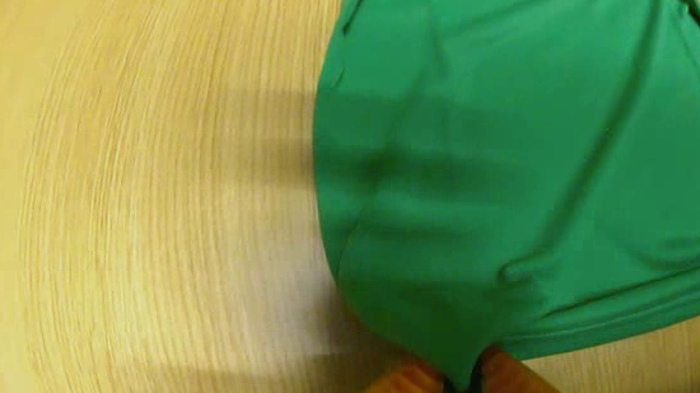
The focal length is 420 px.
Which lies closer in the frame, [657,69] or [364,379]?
[364,379]

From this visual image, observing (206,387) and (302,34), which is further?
(302,34)

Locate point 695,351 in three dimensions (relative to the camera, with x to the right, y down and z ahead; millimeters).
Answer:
(181, 104, 149)

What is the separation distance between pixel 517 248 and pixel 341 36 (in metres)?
0.147

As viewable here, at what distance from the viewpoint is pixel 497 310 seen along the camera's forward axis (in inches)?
5.96

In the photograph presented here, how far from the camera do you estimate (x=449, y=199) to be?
0.560 ft

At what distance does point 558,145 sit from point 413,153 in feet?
0.249

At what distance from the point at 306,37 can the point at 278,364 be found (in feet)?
0.572

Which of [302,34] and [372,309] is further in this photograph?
[302,34]

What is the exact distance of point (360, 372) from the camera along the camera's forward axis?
150 mm

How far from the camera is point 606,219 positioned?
16.9cm

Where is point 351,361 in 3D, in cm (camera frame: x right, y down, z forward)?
(-0.3, 7.4, 15.1)

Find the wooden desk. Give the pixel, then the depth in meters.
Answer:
(129,167), 0.173 meters

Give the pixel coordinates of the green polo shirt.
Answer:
(523,129)

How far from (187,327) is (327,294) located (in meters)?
0.063

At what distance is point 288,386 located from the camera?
148mm

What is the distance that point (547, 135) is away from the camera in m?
0.184

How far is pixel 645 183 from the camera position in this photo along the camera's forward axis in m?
0.176

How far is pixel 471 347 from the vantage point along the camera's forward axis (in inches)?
5.30
